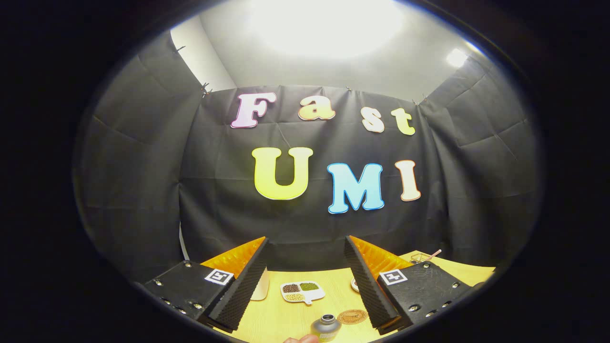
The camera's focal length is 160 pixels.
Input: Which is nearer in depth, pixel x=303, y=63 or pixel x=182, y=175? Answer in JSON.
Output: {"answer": "pixel x=182, y=175"}
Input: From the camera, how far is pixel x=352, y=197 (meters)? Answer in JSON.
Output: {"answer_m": 0.756}
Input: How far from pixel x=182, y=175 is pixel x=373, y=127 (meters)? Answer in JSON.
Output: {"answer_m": 1.188}
